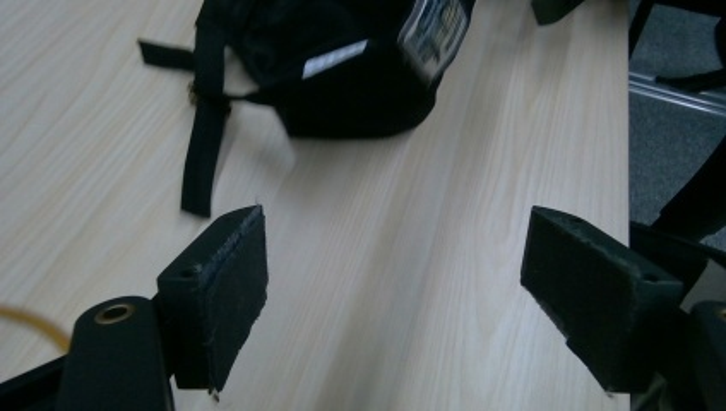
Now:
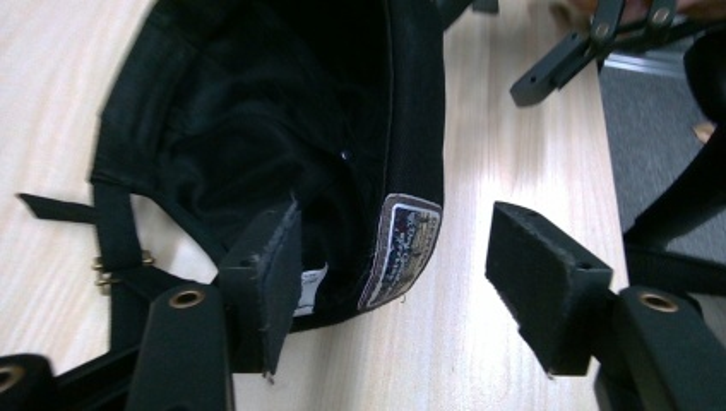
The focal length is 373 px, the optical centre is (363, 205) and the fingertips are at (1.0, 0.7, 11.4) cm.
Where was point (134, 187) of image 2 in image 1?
[227, 41]
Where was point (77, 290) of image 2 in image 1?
[168, 114]
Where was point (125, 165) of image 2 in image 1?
[223, 24]
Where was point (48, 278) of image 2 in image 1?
[147, 103]
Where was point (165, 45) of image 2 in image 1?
out of view
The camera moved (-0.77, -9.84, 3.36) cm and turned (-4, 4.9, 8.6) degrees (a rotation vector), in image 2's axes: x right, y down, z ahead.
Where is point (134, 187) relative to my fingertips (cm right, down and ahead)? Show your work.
Match in image 1: (227, 41)
Lens distortion: small
Without the rotation = (227, 41) rotated by (4, -4.9, -8.6) degrees = (157, 28)
Shift in y = 28 - 187 = -159 px
Pixels from centre = 28 - 205 = -177 px
Depth = (focal length * move down - pixels from centre * move ahead) / shift = (373 * (-9.84) - (-177) * 3.36) / (-159) = (-3670.32 - (-594.72)) / (-159) = -3075.6 / (-159) = 19.3 cm
Right of the camera = (x - centre x) * depth / focal length = (134 - 363) * 19.3 / 373 = -11.8 cm
Down from the camera = (y - centre y) * depth / focal length = (187 - 205) * 19.3 / 373 = -0.9 cm
From the fingertips = (right, down, depth) - fingertips = (-11.8, -0.9, 19.3) - (1.0, 0.7, 11.4) = (-12.8, -1.6, 7.9) cm
Would the fingertips close on that exact spot? no
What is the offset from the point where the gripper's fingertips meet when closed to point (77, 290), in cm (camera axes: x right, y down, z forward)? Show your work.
Match in image 1: (168, 114)
Lens distortion: small
Without the rotation = (168, 114) rotated by (4, -4.9, -8.6) degrees = (107, 115)
Shift in y = 115 - 290 = -175 px
Pixels from centre = 115 - 205 = -90 px
Depth = (focal length * move down - pixels from centre * move ahead) / shift = (373 * (-9.84) - (-90) * 3.36) / (-175) = (-3670.32 - (-302.4)) / (-175) = -3367.92 / (-175) = 19.2 cm
Right of the camera = (x - centre x) * depth / focal length = (77 - 363) * 19.2 / 373 = -14.7 cm
Down from the camera = (y - centre y) * depth / focal length = (290 - 205) * 19.2 / 373 = 4.4 cm
From the fingertips = (right, down, depth) - fingertips = (-14.7, 4.4, 19.2) - (1.0, 0.7, 11.4) = (-15.7, 3.7, 7.8) cm
Would the fingertips close on that exact spot? no
